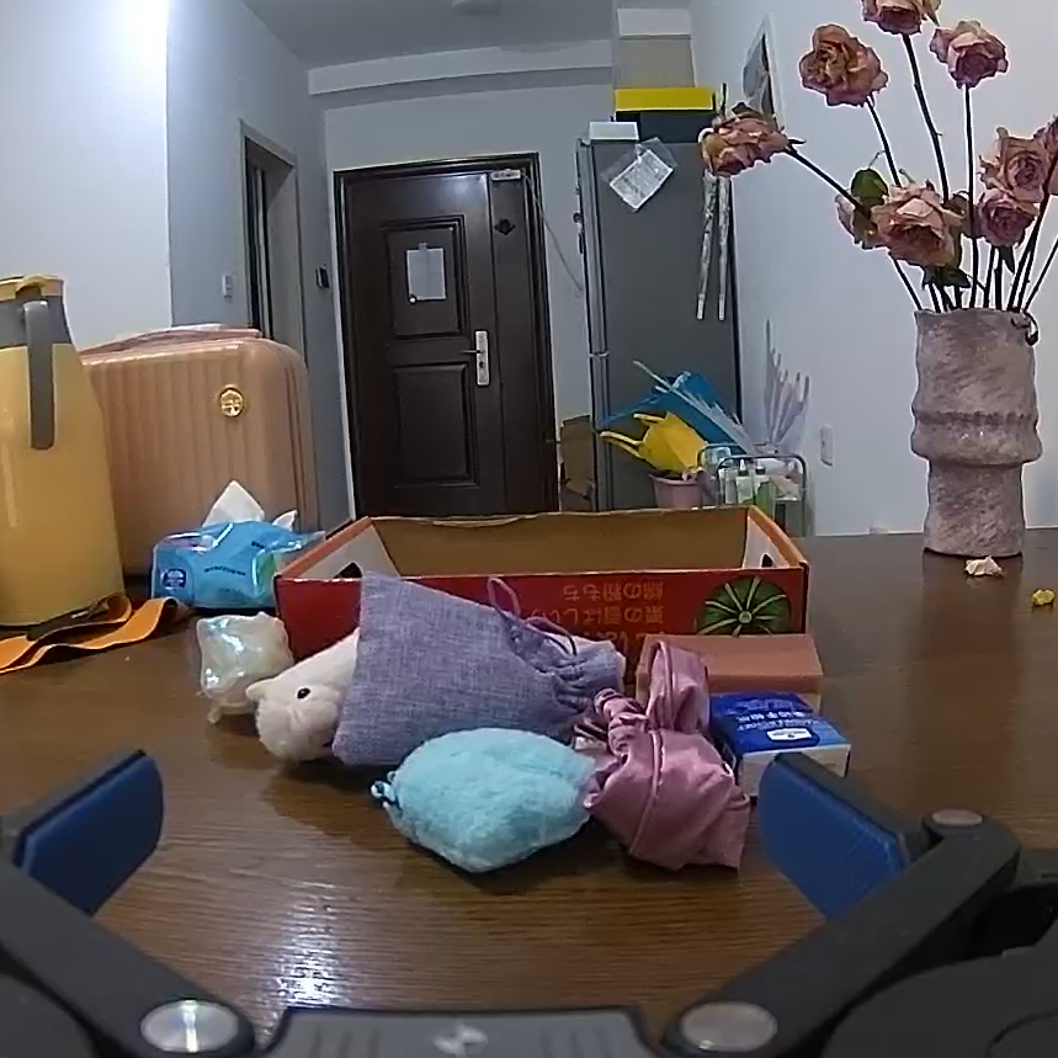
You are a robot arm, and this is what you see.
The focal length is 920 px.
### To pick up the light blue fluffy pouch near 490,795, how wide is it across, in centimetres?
7.9

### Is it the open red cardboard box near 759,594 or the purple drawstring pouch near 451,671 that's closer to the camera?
purple drawstring pouch

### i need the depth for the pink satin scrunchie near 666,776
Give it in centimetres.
32.3

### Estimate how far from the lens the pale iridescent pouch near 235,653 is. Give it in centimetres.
50.2

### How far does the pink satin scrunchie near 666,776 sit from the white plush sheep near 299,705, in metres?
0.184

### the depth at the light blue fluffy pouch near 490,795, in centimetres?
34.2

